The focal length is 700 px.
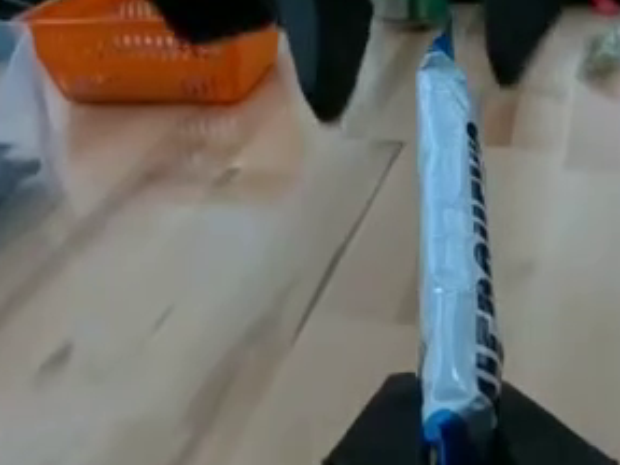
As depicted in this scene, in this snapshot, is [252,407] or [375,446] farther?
[252,407]

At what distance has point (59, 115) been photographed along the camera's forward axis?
0.480 metres

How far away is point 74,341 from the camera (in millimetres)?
273

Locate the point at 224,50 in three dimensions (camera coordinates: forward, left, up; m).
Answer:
(0.439, 0.050, 0.109)

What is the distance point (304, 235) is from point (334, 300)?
0.051m

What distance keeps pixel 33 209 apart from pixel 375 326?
0.197 meters

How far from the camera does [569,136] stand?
1.223 ft

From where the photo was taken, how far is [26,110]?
36.4cm

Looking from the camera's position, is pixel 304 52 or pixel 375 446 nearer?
pixel 375 446

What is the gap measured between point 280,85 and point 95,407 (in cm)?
29.6

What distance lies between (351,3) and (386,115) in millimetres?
244

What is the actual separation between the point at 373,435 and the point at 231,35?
184mm

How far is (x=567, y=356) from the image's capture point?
0.755 ft

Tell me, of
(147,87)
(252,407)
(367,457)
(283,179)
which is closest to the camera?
(367,457)

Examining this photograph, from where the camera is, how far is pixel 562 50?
1.601ft

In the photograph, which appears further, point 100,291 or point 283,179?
point 283,179

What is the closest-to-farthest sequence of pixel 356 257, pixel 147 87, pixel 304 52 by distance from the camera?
pixel 304 52 < pixel 356 257 < pixel 147 87

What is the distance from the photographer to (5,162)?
0.354 m

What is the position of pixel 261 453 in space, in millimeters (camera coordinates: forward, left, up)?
(213, 15, -68)

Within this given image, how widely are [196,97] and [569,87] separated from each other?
23.6 centimetres

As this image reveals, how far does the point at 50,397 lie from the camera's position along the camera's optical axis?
0.248m

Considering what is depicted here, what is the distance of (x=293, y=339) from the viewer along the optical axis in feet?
0.844

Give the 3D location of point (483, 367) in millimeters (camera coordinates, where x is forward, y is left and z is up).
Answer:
(85, -22, -17)
